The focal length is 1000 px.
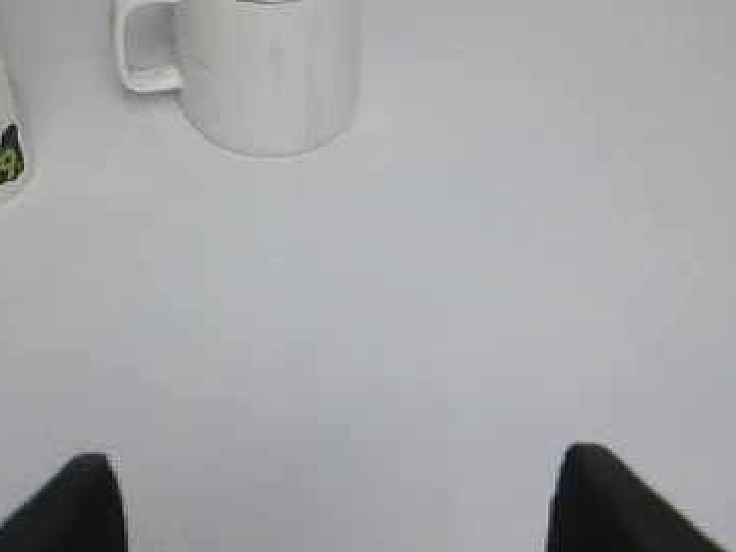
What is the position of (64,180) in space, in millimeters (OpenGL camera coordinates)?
(-141, 44, -465)

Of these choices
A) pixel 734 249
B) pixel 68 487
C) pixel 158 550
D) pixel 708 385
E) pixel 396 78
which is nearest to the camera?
pixel 68 487

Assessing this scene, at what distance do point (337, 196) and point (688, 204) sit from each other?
0.167 m

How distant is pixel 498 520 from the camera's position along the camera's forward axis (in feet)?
1.213

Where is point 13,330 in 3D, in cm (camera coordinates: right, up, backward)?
(-14.5, -2.3, -40.9)

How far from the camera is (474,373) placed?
410mm

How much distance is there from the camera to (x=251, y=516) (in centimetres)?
36.4

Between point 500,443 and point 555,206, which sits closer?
point 500,443

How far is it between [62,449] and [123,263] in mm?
93

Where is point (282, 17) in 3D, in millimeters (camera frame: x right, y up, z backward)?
(-36, 109, -429)

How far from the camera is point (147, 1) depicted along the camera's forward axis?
1.454 ft

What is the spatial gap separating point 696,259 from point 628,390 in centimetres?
8.4

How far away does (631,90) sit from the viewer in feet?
1.745

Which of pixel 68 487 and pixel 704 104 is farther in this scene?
pixel 704 104

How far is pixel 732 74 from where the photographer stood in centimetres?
54.6

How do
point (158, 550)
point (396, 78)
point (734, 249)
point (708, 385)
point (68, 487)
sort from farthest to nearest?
1. point (396, 78)
2. point (734, 249)
3. point (708, 385)
4. point (158, 550)
5. point (68, 487)

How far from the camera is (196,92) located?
47.2cm

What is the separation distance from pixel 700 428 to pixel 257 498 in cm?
17.8

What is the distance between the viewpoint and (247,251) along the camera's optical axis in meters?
0.444

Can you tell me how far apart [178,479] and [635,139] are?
0.937 ft

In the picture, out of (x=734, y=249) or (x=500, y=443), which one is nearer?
(x=500, y=443)

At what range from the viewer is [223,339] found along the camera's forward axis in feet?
1.354

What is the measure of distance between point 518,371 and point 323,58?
166 millimetres
